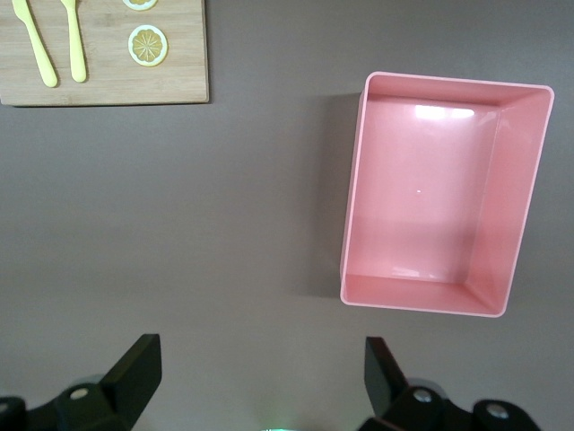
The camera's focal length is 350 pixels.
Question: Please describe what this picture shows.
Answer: The picture shows an empty pink rectangular bin on a grey surface, with part of a light wooden board bearing yellow utensil shapes and citrus slices at the upper left and two black gripper fingers at the bottom.

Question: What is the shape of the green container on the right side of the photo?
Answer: Rectangular, but it is pink, not green.

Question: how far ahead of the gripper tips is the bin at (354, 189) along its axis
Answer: 325 mm.

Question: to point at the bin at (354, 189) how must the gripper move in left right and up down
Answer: Right 104 mm; up 61 mm.

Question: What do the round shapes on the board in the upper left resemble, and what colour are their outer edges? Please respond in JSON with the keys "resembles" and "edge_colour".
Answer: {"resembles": "citrus slices", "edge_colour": "white"}

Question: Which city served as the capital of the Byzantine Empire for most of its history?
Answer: Constantinople.

